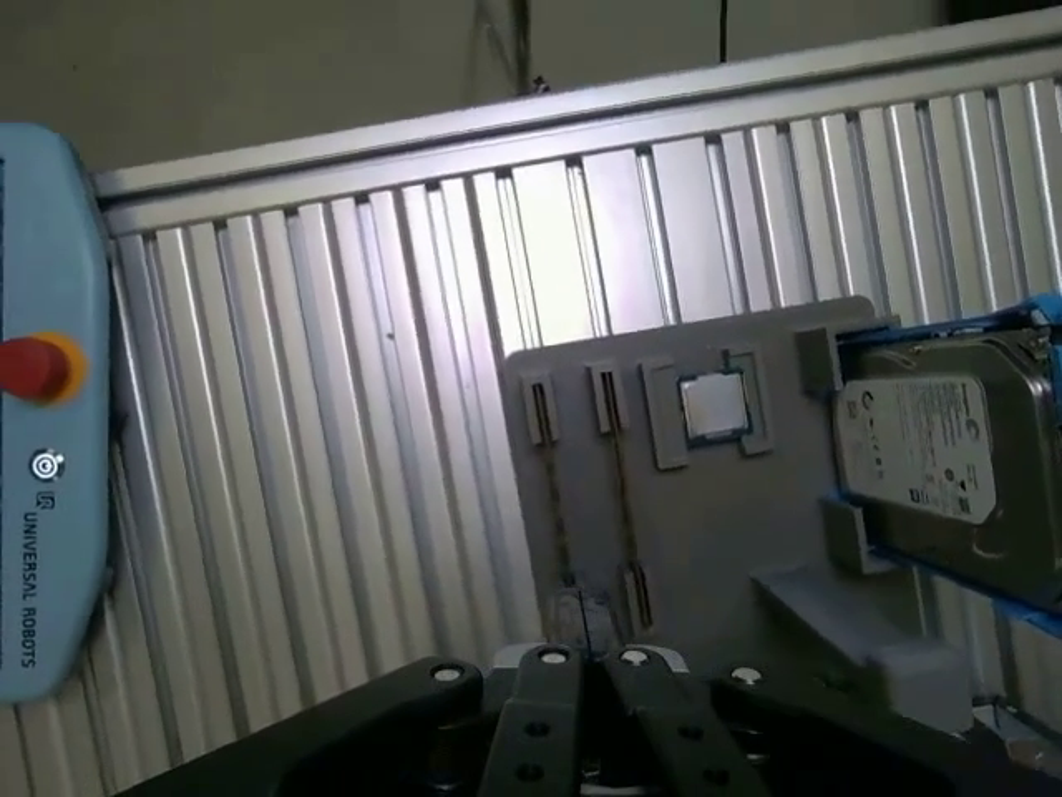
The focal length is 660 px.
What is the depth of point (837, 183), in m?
0.361
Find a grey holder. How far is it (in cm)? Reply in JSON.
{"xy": [732, 530], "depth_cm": 35.8}
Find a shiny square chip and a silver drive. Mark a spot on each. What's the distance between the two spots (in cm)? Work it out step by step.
Shiny square chip: pixel (717, 404), depth ≈ 34.5 cm
Silver drive: pixel (936, 449), depth ≈ 26.9 cm
Gap across the image ≈ 7.2 cm
Depth gap = 34.5 - 26.9 = 7.6 cm
Distance = √(gap across the image² + depth gap²) = √(7.2² + 7.6²) = 10.5 cm
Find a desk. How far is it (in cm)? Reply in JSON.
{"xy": [332, 467], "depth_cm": 36.3}
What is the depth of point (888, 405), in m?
0.296
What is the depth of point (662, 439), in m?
0.347
